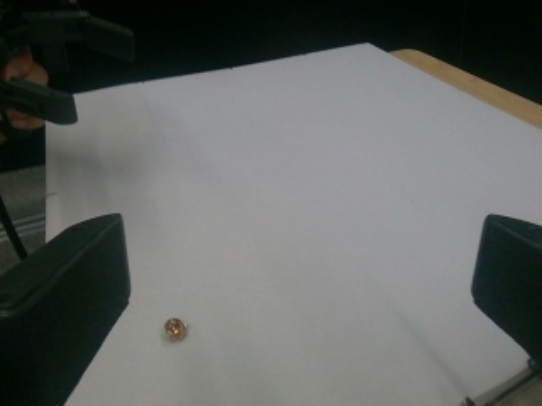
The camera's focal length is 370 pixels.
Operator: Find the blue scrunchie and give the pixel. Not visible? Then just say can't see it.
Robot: can't see it
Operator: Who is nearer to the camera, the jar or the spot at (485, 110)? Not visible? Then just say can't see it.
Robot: can't see it
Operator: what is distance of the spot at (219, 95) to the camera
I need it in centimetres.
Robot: 48.6 cm.
